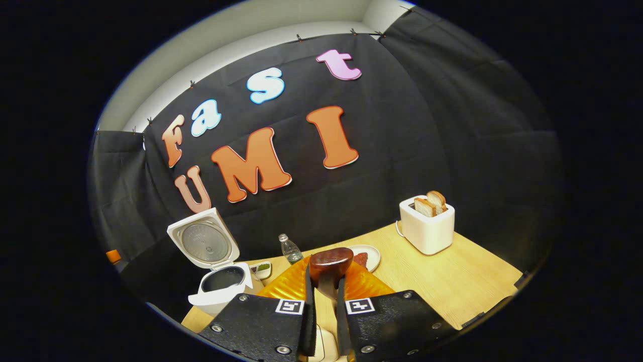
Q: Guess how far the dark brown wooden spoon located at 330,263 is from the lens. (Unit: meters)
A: about 0.093 meters
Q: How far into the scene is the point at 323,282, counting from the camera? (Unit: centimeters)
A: about 9.4 centimeters
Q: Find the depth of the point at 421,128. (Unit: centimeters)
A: about 65.7 centimeters
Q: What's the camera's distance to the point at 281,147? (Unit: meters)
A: about 0.677 meters
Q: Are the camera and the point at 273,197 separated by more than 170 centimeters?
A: no
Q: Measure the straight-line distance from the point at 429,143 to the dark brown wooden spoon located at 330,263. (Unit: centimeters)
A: about 84.0 centimeters
